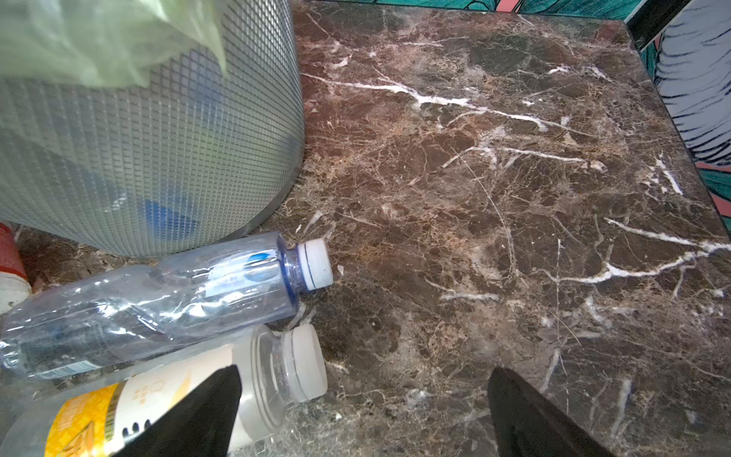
**Question:** Which way, left or right, would I slide the gripper in a photo edit to move it toward the blue-labelled bottle at pixel (x=135, y=311)?
**Answer:** left

**Question:** Suppose the image is mirrored so that its top and bottom trade places. Is the blue-labelled bottle at pixel (x=135, y=311) then on the left or right side?
**Answer:** left

